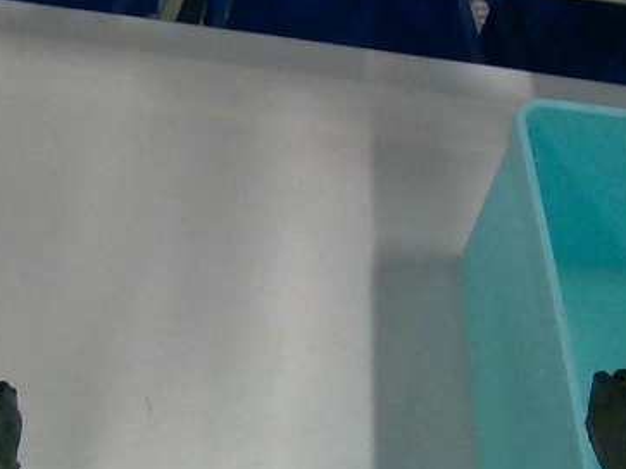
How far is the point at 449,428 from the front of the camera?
0.30 m

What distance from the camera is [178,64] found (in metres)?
0.41

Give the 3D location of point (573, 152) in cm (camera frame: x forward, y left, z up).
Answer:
(29.4, -10.4, 3.3)

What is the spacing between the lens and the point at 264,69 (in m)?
0.42

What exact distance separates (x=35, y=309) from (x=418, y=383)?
0.17 metres

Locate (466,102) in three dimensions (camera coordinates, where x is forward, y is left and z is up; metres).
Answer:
(0.431, -0.091, 0.079)

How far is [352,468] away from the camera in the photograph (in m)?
0.28

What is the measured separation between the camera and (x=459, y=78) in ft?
1.45

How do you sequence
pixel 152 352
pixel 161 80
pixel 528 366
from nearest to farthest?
pixel 528 366 → pixel 152 352 → pixel 161 80

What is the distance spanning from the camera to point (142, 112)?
391mm

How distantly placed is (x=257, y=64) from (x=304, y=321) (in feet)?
0.58

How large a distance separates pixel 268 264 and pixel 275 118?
0.335ft

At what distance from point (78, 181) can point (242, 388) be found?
0.14 metres

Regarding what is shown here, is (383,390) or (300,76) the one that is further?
(300,76)

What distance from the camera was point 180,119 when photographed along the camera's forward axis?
15.42 inches

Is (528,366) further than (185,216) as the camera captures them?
No

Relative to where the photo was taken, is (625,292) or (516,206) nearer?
(516,206)

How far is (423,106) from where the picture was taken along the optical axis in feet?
1.39

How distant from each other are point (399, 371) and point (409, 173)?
0.12 m

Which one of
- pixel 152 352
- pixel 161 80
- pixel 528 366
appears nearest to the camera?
pixel 528 366

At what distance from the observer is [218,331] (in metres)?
0.31

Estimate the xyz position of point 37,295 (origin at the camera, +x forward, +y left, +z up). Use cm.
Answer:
(31.2, 12.8, -2.8)

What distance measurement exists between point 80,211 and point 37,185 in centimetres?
3.0
